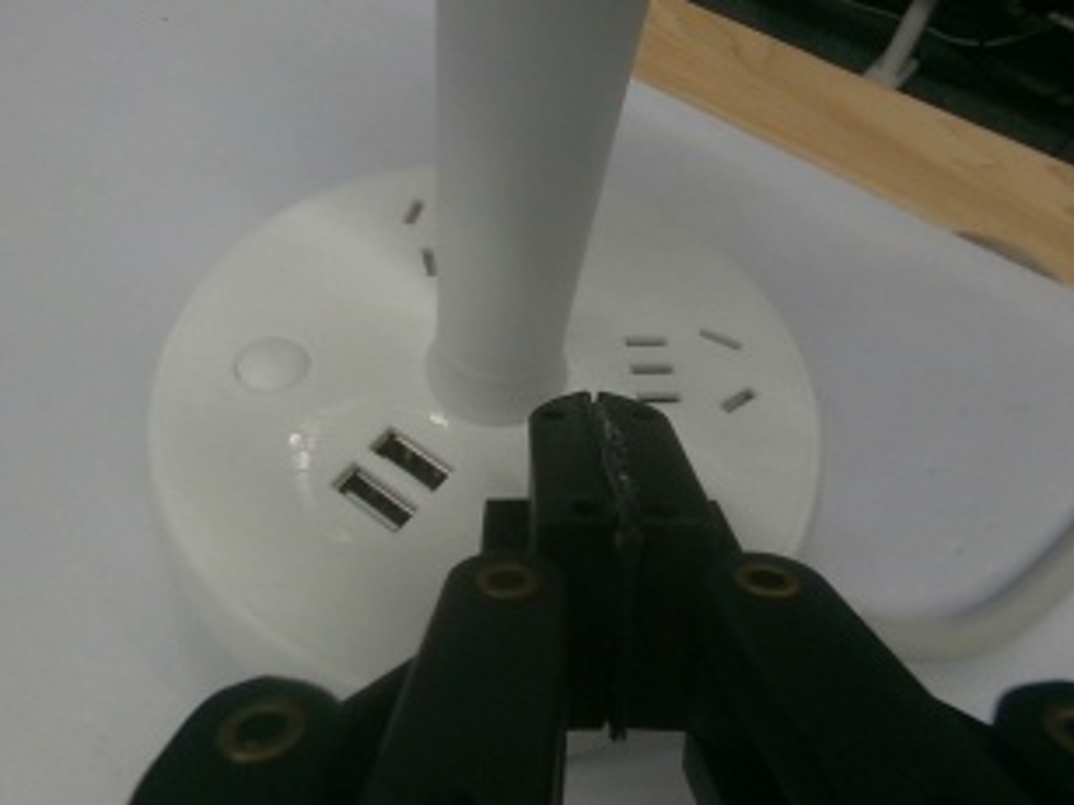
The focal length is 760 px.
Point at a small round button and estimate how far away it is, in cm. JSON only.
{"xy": [271, 369], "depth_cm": 12.8}
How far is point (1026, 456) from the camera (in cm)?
17.2
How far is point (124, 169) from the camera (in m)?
0.196
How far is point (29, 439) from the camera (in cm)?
15.0
